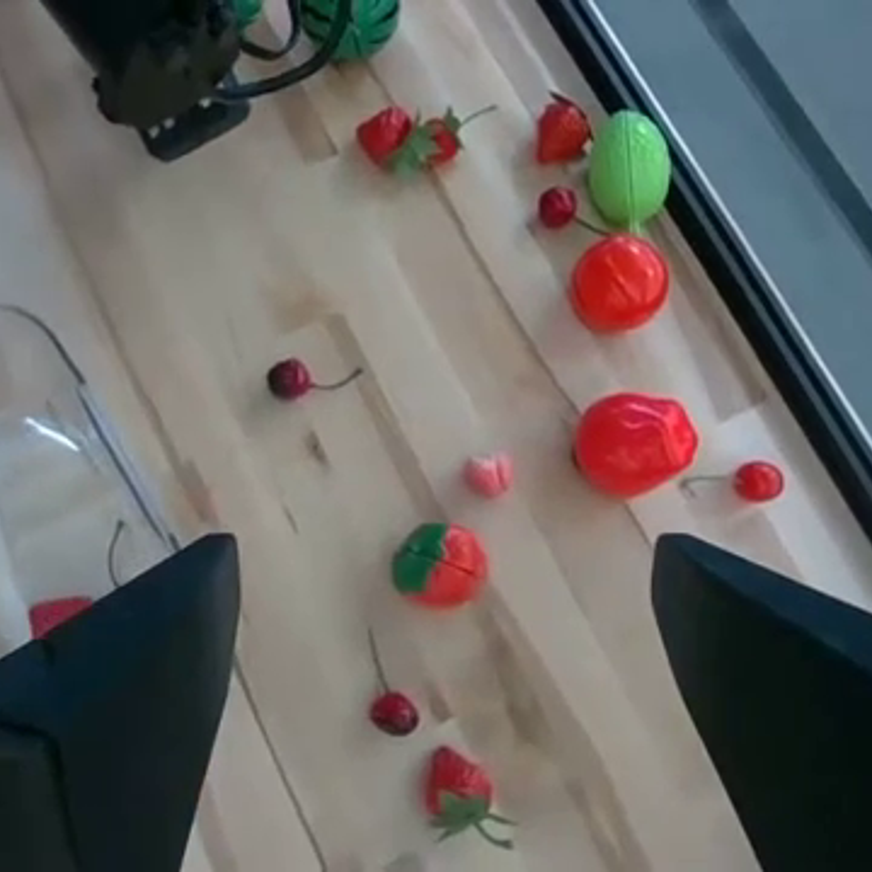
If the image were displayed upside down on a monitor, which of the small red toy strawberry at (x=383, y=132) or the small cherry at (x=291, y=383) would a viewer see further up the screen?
the small cherry
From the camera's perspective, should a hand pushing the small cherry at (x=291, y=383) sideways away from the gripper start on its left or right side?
right
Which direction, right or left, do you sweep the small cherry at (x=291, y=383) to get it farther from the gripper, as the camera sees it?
left
